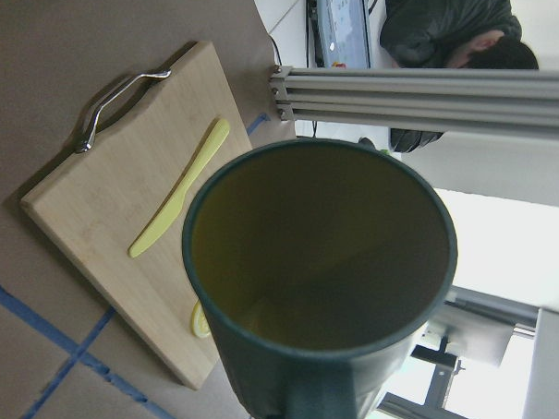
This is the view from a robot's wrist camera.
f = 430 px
**Question:** Checking: how far is the spot at 101,60 from my camera right now? No need to be exact.
**Answer:** 36 cm

**Question:** Camera distance of the spot at 15,17? No need to be exact.
**Answer:** 30 cm

**Question:** Give me the depth of the spot at 3,411. No need to be exact.
**Answer:** 38 cm

**Question:** In this picture, how far from the camera is the spot at 115,300? No need to be exact.
**Answer:** 44 cm

**Question:** Is the spot at 414,109 nearer to the camera than the spot at 187,4, or the other way round?
**Answer:** the spot at 187,4

**Question:** please estimate depth for the spot at 125,208
No need to be exact.
**Answer:** 41 cm

**Question:** Estimate the true distance between the spot at 125,208 and the spot at 101,60. No need to be exact.
**Answer:** 13 cm

**Question:** How much distance lies between the spot at 15,17 and the spot at 3,411, point to point? No need to be exact.
**Answer:** 33 cm

